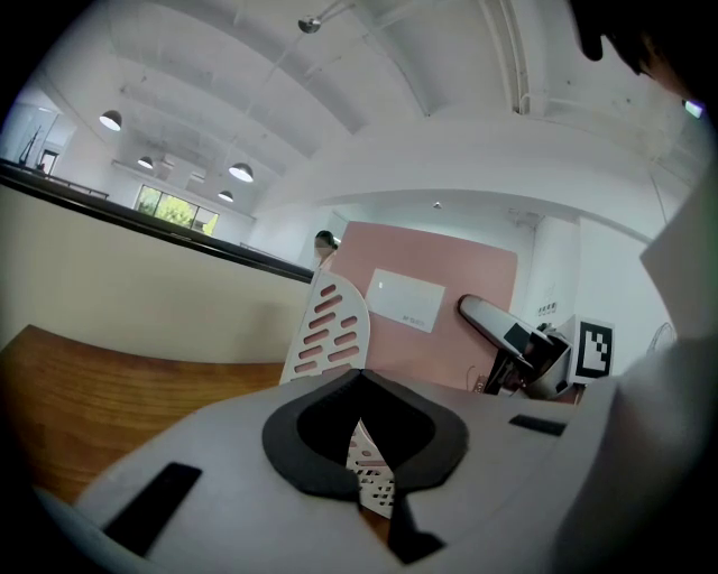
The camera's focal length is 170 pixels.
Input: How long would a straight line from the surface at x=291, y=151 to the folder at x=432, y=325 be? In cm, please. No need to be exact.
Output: About 451 cm.
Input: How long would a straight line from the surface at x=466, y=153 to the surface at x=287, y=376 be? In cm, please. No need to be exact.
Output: About 216 cm.
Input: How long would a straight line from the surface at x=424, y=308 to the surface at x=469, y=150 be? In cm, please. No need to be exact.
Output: About 205 cm.
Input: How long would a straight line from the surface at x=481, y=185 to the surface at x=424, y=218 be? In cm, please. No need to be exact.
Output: About 213 cm.
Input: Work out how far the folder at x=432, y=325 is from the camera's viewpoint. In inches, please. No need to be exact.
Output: About 6 in.
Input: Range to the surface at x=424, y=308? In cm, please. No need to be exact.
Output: About 17 cm.
